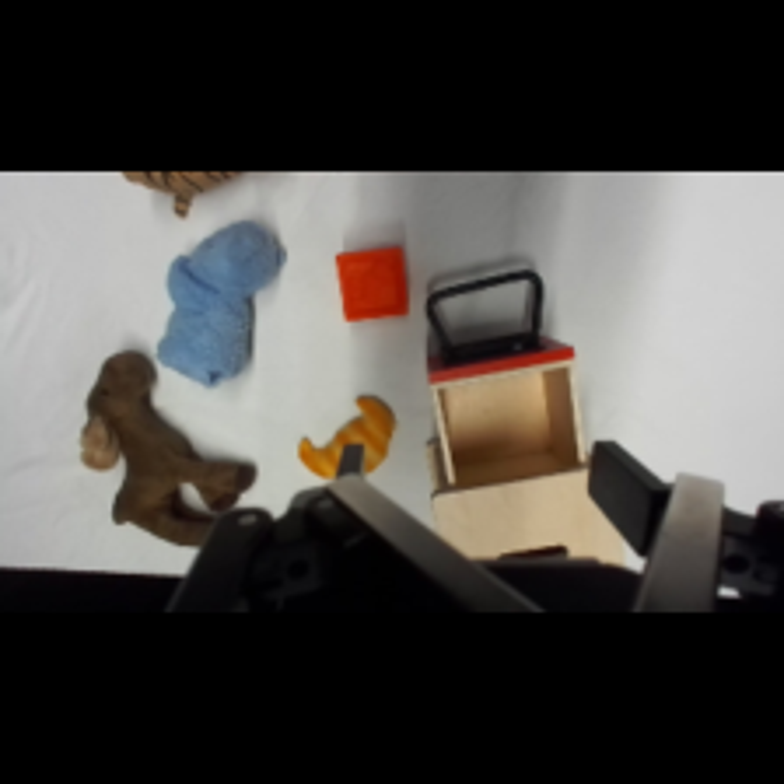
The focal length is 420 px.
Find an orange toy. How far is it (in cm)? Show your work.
Pixel: (372, 285)
Edge pixels: (369, 254), (376, 317)
Apparent span = √((376 - 369)² + (317 - 254)²) = 63 px
Actual span ≈ 5.3 cm
Depth = focal length × actual span / apparent span = 420 × 5.3 / 63 = 35.3 cm
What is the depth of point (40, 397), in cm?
46.3
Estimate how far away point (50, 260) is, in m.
0.416
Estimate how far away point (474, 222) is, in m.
0.392
